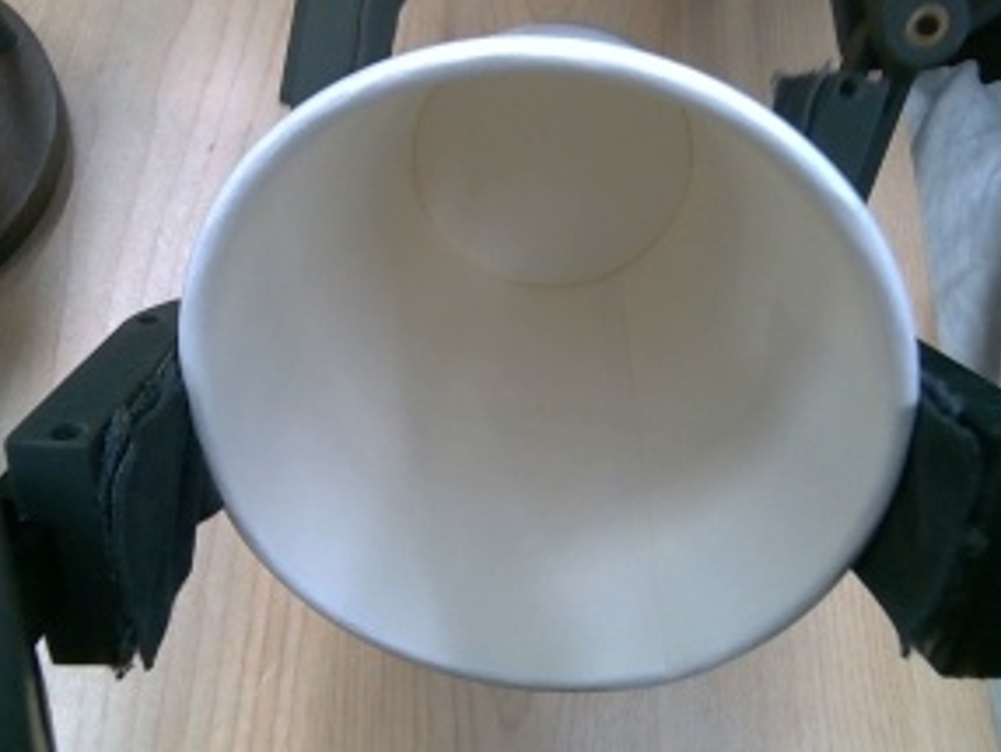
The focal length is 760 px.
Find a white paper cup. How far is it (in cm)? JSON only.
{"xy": [547, 344], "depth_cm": 13.3}
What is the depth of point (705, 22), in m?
0.256
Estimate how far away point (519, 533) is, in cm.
9.7
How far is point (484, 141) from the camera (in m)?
0.135
